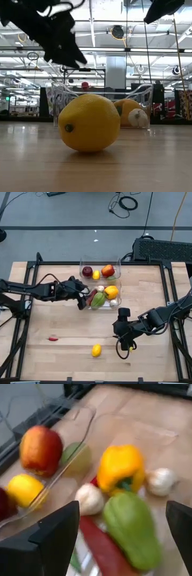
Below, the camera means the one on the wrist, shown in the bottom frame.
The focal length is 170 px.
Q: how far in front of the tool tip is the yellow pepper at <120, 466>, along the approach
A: 0.148 metres
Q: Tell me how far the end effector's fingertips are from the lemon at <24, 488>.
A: 0.205 metres
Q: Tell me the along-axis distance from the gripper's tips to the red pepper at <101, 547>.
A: 0.079 metres
